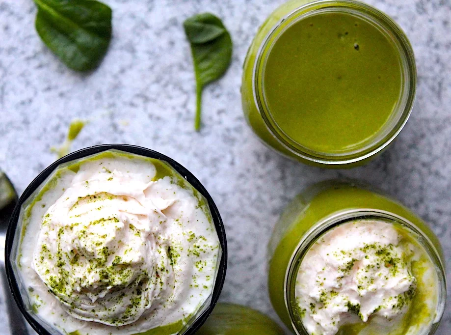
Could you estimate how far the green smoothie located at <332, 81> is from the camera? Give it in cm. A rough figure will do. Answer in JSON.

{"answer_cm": 38}

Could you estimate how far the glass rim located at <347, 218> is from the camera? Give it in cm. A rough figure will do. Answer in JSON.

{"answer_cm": 36}

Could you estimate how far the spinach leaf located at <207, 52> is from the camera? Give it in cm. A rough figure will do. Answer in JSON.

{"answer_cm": 43}

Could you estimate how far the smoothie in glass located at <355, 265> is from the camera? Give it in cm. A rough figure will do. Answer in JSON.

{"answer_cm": 37}

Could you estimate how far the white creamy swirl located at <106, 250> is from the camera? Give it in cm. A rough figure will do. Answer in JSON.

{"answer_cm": 34}

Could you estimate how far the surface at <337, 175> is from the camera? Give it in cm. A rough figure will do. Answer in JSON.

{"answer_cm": 43}

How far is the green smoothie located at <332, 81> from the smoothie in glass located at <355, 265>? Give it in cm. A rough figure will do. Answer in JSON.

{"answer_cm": 9}

